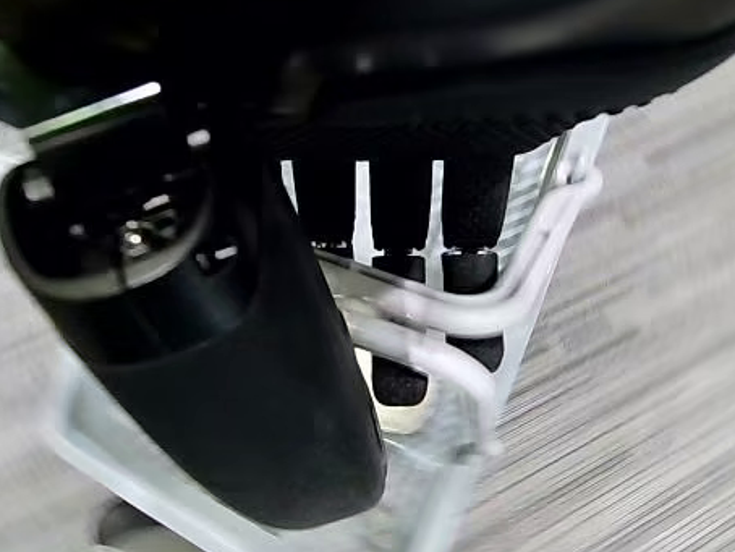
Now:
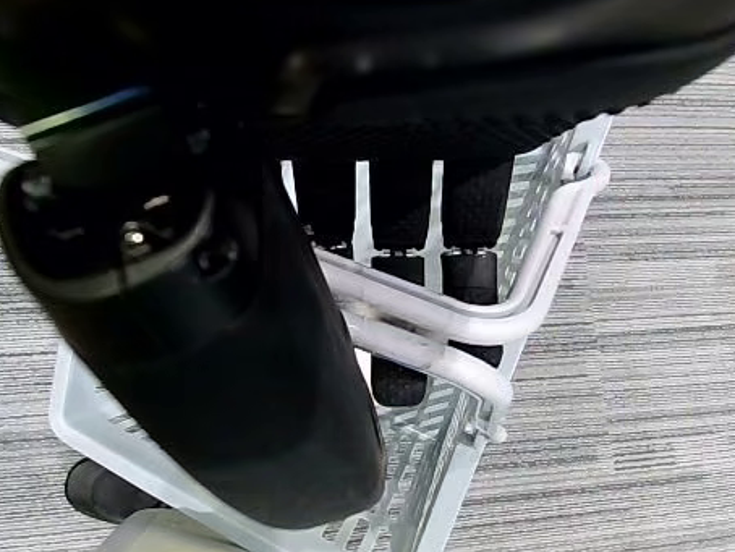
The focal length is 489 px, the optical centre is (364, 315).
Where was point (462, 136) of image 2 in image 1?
on the gripper
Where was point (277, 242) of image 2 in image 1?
on the gripper
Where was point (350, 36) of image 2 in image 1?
on the gripper
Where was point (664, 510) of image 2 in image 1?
[612, 363]
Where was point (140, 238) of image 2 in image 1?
on the gripper
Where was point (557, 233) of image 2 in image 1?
moved
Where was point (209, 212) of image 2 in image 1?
on the gripper
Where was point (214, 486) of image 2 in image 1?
on the gripper
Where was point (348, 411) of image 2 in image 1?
on the gripper
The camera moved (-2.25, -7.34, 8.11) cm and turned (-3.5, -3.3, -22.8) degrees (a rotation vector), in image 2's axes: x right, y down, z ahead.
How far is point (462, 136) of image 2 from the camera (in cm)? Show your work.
Match in image 1: it moves with the camera, so can't triangulate
Depth ≈ 6.6 cm
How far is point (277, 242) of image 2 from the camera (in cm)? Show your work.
Match in image 1: it moves with the camera, so can't triangulate
Depth ≈ 5.9 cm
